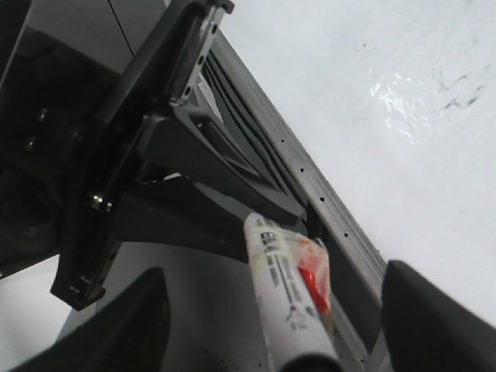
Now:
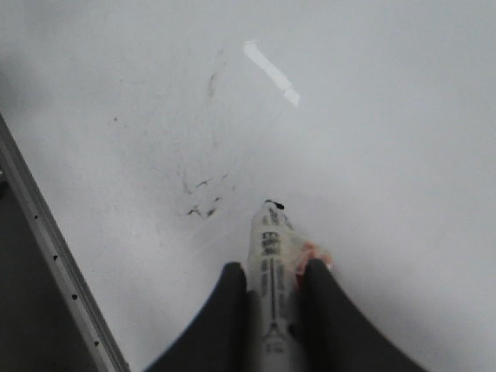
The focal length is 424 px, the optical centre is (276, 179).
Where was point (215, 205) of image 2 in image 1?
[477, 94]
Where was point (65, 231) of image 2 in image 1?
[311, 148]
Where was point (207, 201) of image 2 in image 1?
[467, 92]
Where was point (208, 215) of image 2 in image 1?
[468, 104]
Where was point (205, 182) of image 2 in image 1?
[464, 77]
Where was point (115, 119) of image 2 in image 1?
[364, 45]
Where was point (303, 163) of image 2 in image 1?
out of view
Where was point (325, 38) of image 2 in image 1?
out of view
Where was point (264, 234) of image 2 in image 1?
moved
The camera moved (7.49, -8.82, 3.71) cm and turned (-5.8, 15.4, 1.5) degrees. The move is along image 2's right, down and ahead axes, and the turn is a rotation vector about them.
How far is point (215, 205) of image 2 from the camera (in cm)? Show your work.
Same point in image 1: (477, 94)
Lens distortion: small
With the camera's turn undone = (477, 94) rotated by (5.8, -15.4, -1.5) degrees = (351, 54)
Disparity in y = 54 − 205 = -151 px
Pixels from centre = 54 − 179 = -125 px
Depth = (focal length × move down − pixels from centre × move ahead) / disparity = (424 × (-8.82) − (-125) × 3.71) / (-151) = (-3739.68 − (-463.75)) / (-151) = -3275.93 / (-151) = 21.7 cm
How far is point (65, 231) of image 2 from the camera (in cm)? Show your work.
Same point in image 1: (311, 148)
Lens distortion: small
With the camera's turn undone = (311, 148) rotated by (5.8, -15.4, -1.5) degrees = (194, 104)
Disparity in x = 194 − 65 = 129 px
Pixels from centre = 194 − 276 = -82 px
Depth = (focal length × move right − pixels from centre × move ahead) / disparity = (424 × 7.49 − (-82) × 3.71) / 129 = (3175.76 − (-304.22)) / 129 = 3479.98 / 129 = 27.0 cm
